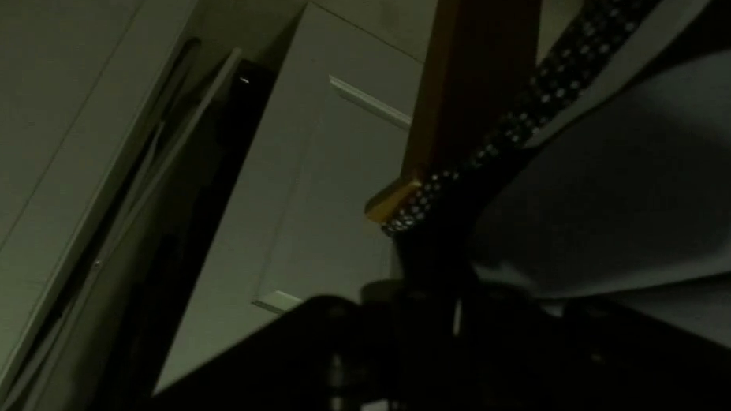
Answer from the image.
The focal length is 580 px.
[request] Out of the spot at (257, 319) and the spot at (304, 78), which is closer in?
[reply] The spot at (257, 319)
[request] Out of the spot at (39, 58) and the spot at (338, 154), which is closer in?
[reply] The spot at (39, 58)
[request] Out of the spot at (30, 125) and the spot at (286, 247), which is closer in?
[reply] The spot at (30, 125)
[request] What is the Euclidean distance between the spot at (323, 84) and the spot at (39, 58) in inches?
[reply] 23.0 in
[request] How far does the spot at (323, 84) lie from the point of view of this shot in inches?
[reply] 51.8 in
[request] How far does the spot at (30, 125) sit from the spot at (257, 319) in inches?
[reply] 21.5 in
